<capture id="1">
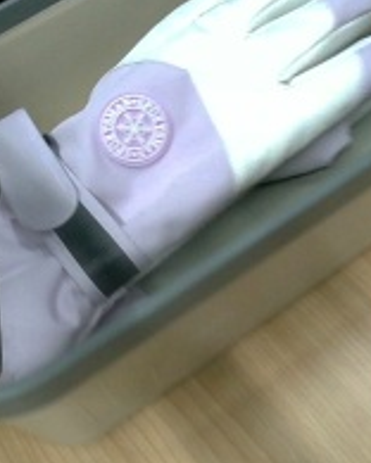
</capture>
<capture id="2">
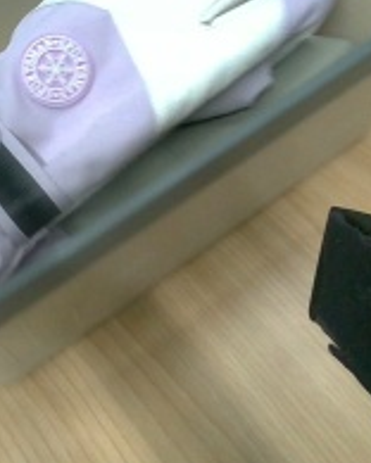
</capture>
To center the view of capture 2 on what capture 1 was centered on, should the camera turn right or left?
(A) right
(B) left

(B) left

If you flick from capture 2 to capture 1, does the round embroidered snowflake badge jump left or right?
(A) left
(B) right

(B) right

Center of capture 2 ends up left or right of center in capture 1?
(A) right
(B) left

(A) right

